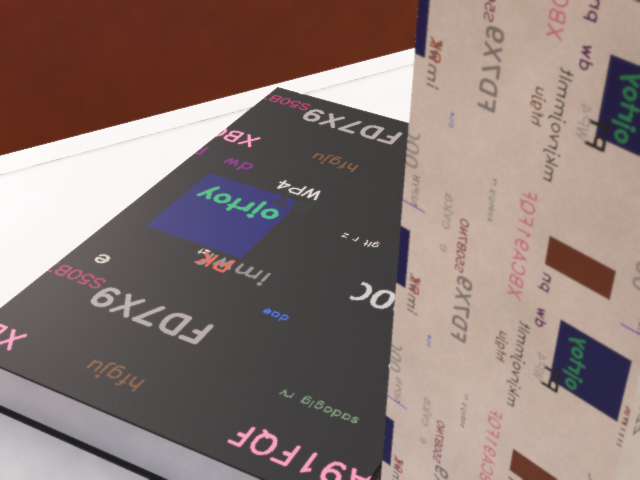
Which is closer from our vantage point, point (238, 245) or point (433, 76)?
point (433, 76)

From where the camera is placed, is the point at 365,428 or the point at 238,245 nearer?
the point at 365,428

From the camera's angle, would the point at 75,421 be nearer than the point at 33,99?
Yes

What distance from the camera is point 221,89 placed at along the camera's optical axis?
1.190 metres

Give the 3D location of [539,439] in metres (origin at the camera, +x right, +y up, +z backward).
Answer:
(0.043, -0.040, -0.223)

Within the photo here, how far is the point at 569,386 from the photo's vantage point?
0.211 m

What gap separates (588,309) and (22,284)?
0.258m

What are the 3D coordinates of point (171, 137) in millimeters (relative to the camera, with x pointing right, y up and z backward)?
(-65, 45, -494)

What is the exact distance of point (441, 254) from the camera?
223 millimetres

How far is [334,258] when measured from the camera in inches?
15.24

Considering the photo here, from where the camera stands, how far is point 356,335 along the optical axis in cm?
35.4

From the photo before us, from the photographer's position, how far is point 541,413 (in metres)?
0.220

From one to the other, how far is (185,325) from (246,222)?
0.061 metres

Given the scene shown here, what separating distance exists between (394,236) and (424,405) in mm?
156

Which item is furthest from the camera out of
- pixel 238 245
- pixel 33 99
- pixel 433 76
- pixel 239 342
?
pixel 33 99

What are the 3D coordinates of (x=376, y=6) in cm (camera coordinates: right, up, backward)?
(6.4, 26.4, -127.5)

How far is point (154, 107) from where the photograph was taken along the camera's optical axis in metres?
1.146

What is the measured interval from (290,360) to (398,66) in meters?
0.250

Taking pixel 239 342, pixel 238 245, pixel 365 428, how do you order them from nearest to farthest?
pixel 365 428
pixel 239 342
pixel 238 245

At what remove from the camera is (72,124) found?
3.586 ft

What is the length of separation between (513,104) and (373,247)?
0.660ft

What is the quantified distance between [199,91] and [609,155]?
1.014m

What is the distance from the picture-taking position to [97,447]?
0.339 meters
